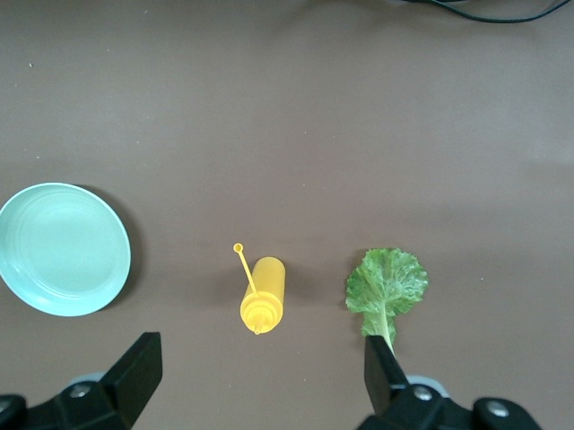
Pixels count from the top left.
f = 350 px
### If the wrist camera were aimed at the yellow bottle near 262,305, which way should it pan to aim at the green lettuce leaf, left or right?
right

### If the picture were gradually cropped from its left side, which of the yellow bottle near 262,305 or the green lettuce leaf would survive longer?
the green lettuce leaf

